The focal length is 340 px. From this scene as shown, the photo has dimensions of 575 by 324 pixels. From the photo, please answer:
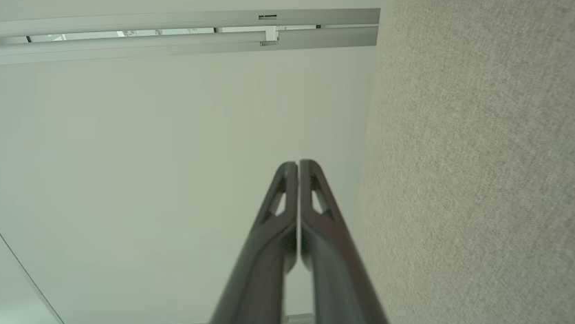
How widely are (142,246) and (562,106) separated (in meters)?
0.955

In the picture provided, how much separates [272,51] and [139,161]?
1.258 ft

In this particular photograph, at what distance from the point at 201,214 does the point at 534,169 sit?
2.612ft

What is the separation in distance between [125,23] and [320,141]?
470 mm

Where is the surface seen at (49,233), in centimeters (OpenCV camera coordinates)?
(-59.8, 17.9, 85.1)

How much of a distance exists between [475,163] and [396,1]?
0.187 metres

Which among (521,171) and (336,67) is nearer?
(521,171)

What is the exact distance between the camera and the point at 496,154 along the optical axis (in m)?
0.183

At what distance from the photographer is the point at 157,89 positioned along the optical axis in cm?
66.6

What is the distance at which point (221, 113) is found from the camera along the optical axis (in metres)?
0.720

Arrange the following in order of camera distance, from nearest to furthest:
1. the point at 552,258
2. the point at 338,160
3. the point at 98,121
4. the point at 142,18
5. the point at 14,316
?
the point at 552,258 → the point at 142,18 → the point at 98,121 → the point at 338,160 → the point at 14,316

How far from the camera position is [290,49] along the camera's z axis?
667 millimetres

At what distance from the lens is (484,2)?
0.182 m

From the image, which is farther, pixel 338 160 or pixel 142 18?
pixel 338 160

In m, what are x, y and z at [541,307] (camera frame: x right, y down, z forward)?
(0.121, 0.069, 0.163)

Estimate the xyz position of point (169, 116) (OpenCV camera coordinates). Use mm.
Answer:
(-246, -96, 702)

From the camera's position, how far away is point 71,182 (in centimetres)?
77.0

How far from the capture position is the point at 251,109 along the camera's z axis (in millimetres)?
728

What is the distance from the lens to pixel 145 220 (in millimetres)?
860

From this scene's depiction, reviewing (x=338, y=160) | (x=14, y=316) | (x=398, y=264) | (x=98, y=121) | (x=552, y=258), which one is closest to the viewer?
(x=552, y=258)

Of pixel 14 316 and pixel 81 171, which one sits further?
pixel 14 316

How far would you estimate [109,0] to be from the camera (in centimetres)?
58.0

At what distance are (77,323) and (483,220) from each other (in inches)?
49.87
